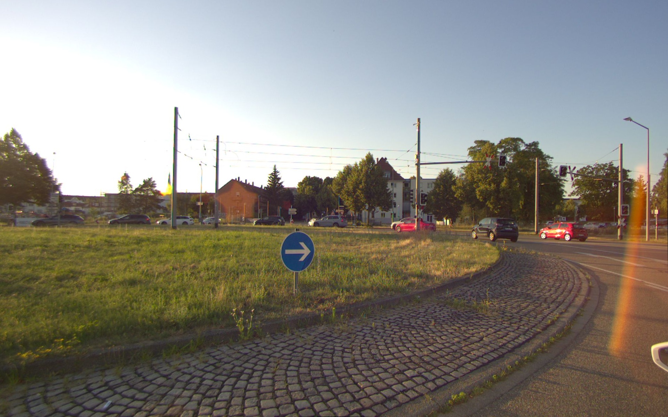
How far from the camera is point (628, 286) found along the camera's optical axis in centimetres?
748

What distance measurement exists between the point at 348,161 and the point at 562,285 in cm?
6500

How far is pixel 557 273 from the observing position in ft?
27.9

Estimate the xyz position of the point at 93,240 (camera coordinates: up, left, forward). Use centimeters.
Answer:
(-91, 782, 1101)

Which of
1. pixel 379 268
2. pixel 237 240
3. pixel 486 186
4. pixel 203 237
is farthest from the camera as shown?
pixel 486 186

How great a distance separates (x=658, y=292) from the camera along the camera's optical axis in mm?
6902

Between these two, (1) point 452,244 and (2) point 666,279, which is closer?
(2) point 666,279

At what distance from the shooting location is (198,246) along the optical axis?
987 centimetres

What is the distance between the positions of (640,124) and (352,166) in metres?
37.5

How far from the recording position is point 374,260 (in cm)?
880

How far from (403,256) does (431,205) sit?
52219mm

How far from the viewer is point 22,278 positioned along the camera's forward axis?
228 inches

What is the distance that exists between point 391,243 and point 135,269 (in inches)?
368

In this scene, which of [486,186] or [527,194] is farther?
[527,194]

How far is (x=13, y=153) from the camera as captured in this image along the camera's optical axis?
5639cm

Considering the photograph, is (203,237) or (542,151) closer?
(203,237)

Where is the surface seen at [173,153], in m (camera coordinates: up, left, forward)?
(3.94, 11.63, 24.38)

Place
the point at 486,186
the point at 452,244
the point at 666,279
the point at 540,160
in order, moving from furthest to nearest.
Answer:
the point at 540,160 > the point at 486,186 > the point at 452,244 > the point at 666,279

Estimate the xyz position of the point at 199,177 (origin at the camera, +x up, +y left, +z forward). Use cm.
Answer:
(586, 2450, 6126)

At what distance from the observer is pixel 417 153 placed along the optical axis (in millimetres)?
26281

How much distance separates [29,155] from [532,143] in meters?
79.5

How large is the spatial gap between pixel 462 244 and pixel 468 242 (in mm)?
1801

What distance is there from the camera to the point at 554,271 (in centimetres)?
859
